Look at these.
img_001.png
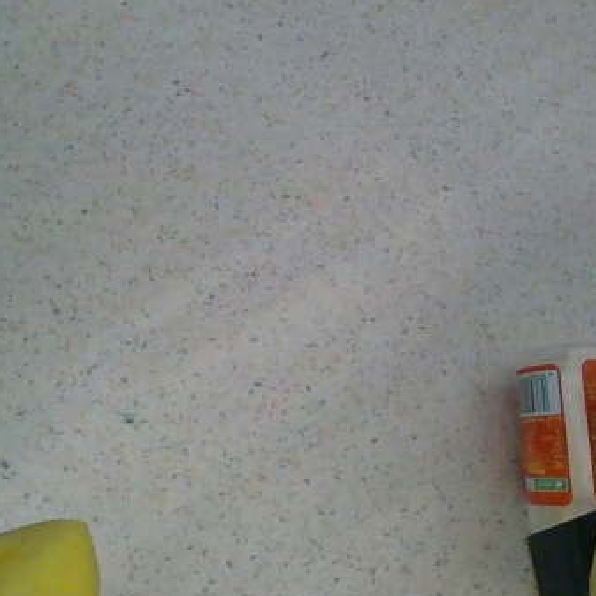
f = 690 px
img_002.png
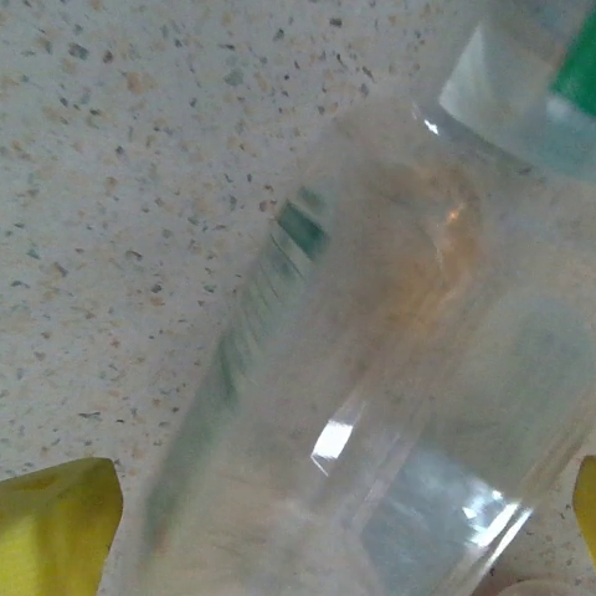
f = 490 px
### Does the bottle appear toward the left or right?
Right.

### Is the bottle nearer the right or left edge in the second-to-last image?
Right.

